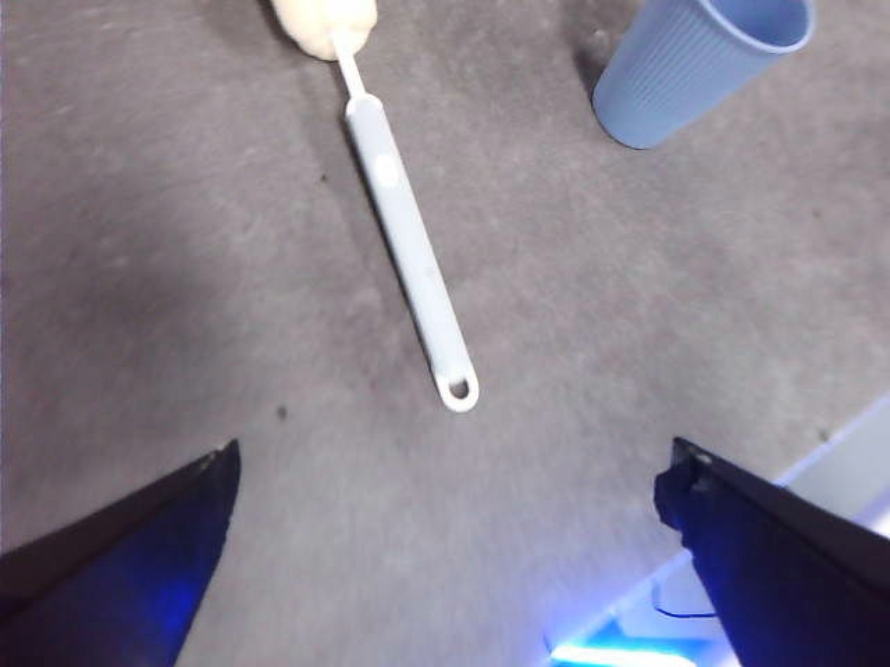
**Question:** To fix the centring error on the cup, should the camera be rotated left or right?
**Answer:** Right

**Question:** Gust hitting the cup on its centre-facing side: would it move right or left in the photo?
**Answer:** Right

